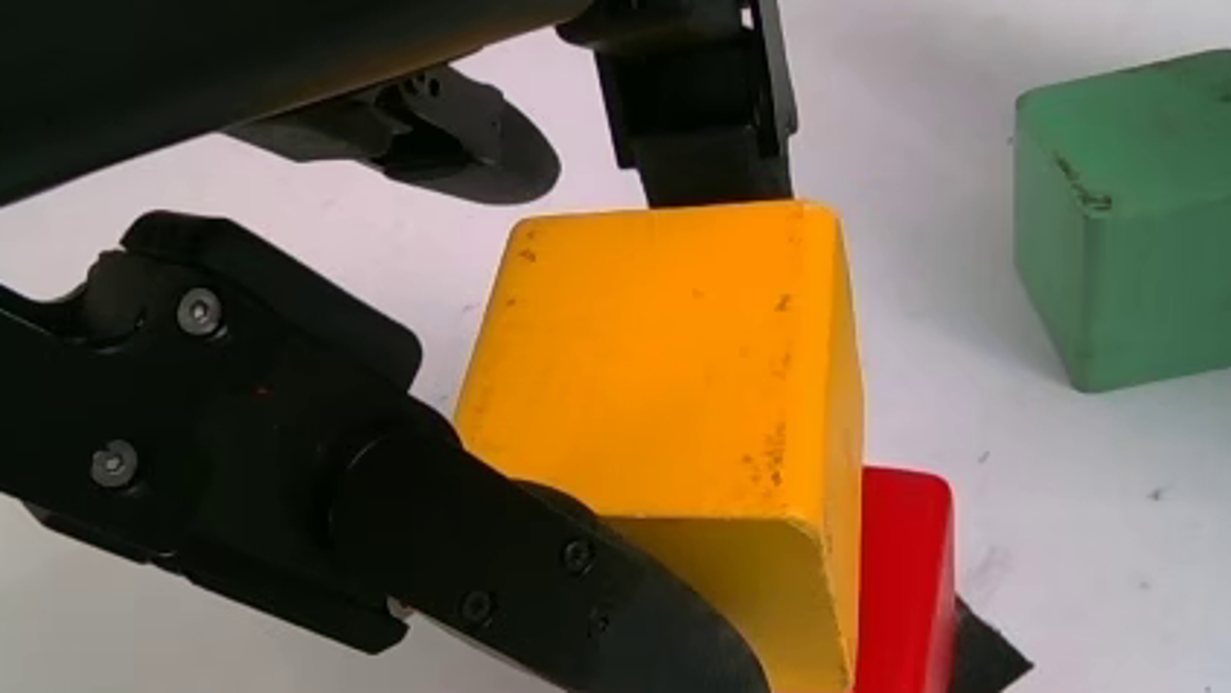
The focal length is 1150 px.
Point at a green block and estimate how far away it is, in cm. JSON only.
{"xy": [1182, 193], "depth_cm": 20.9}
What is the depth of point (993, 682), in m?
0.196
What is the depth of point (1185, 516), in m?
0.210
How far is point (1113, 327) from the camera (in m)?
0.224
